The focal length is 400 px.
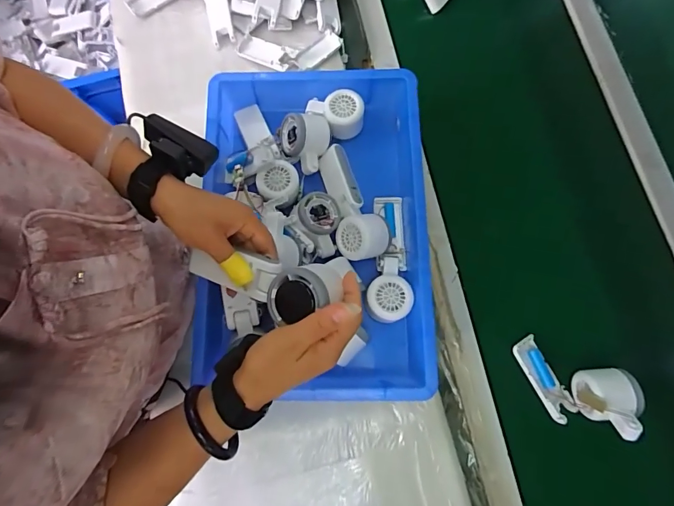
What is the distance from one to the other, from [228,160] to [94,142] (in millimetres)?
227

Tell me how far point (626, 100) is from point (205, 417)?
75.5 cm

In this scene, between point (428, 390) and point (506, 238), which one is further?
point (506, 238)

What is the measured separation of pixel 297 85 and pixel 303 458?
0.495 meters

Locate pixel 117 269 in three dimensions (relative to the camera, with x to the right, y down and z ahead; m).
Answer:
(-0.175, 0.013, 0.309)

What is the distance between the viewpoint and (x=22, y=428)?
22.6cm

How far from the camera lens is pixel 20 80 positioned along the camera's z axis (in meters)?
0.345

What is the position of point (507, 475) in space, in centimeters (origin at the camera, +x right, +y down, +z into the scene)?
(21.0, 27.6, 52.9)

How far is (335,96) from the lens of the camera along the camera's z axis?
0.563 m

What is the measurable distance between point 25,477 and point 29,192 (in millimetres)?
171

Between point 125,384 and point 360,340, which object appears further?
point 360,340

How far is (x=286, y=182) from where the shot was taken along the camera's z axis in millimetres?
535

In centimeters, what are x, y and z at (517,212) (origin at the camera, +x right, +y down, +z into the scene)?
(34.9, -8.0, 81.0)

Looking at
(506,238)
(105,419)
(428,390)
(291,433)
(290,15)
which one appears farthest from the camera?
(506,238)

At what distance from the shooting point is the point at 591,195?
75.5 centimetres

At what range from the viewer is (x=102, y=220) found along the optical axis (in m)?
0.302

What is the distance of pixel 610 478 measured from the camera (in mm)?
634

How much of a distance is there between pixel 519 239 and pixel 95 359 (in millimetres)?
758

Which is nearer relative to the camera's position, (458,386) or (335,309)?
(335,309)

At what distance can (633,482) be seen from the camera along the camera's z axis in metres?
0.626

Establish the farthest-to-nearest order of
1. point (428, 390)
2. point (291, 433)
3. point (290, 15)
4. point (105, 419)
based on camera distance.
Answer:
point (290, 15) → point (291, 433) → point (428, 390) → point (105, 419)

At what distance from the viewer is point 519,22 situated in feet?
2.385

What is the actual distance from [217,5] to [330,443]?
691mm
